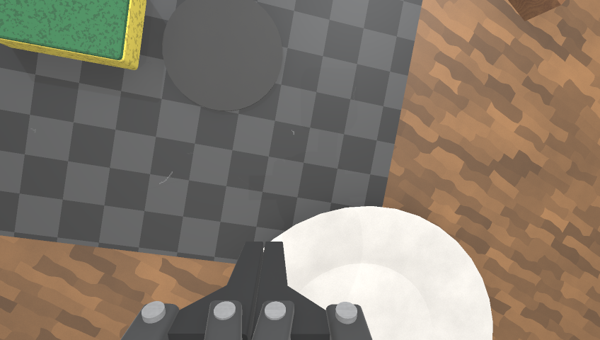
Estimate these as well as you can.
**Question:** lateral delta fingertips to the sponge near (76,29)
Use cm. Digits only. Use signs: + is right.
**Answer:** -13.7

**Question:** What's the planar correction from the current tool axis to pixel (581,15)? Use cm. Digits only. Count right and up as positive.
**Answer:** [+28.3, +7.7]

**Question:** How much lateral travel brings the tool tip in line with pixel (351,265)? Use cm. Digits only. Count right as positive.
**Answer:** +5.7

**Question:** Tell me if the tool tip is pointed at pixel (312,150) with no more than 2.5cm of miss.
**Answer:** No.

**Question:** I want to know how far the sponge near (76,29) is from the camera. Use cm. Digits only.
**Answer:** 21.6

